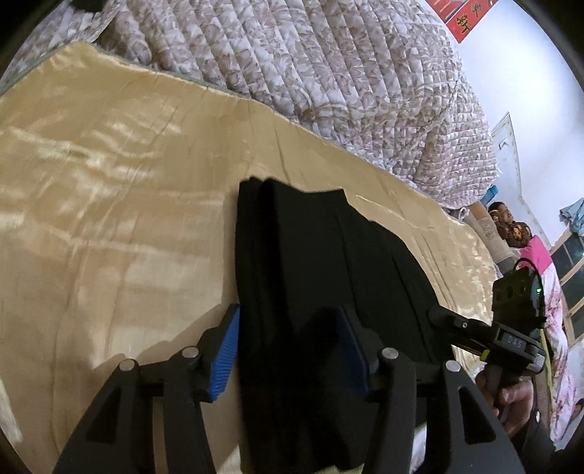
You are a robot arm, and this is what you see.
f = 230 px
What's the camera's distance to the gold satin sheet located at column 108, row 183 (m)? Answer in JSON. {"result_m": 0.119}
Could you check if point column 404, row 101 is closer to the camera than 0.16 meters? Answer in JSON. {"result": false}
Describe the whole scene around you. I'm over a shiny gold sheet with a crumpled dark piece of fabric on it, near my black gripper jaws. A pale quilted cover with a pattern runs along the far side, and a white wall is beyond it. On the right, a hand is by a black device, with some colourful items and fabrics in the background.
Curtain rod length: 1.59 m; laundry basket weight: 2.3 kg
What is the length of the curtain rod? 1.59 m
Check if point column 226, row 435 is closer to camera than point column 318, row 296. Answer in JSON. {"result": true}
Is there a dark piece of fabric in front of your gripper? Yes, a dark piece of fabric is lying in front of my gripper.
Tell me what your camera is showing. A dark piece of fabric lies on a shiny gold sheet between the black jaws of my gripper, with a quilted pale cover behind it and a hand at the right.
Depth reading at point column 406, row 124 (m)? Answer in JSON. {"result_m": 0.437}
